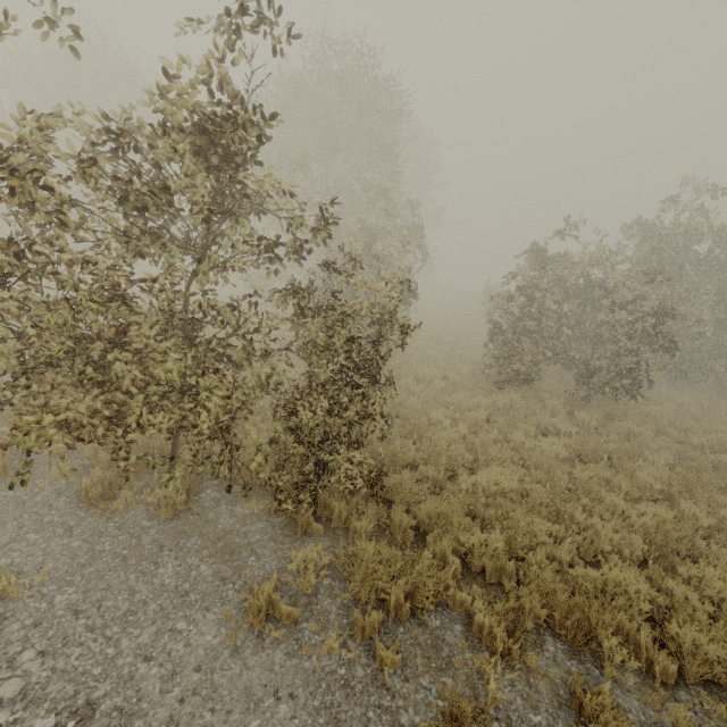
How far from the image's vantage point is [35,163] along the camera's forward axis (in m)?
2.84

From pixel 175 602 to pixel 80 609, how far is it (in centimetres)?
92

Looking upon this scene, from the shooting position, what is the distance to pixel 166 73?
9.64 feet

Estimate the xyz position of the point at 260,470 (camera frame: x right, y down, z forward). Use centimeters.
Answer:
(-129, 135, 457)

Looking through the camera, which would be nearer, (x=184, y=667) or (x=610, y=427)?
(x=184, y=667)

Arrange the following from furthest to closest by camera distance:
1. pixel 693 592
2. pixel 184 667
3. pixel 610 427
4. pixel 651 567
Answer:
pixel 610 427, pixel 651 567, pixel 693 592, pixel 184 667

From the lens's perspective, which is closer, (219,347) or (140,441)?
(219,347)

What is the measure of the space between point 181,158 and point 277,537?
470 centimetres

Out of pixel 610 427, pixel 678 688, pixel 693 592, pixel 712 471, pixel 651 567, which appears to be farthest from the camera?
pixel 610 427

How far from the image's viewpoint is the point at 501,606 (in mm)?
3971

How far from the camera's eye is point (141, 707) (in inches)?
122

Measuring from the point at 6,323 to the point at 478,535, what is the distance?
5935 mm

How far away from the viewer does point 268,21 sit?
329 centimetres

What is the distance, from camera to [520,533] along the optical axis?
528 cm

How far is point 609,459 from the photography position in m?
8.91

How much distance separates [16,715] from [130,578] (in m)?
1.32

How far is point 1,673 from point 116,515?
6.57 feet

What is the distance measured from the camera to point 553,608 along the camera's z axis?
4.31 m

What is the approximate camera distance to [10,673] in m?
3.21

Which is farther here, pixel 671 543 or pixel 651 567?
pixel 671 543

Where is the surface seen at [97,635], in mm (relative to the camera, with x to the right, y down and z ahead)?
(-2632, 2688, 3592)

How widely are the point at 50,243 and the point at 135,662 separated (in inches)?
154

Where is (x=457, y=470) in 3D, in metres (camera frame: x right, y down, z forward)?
(1.93, 2.21, 7.50)
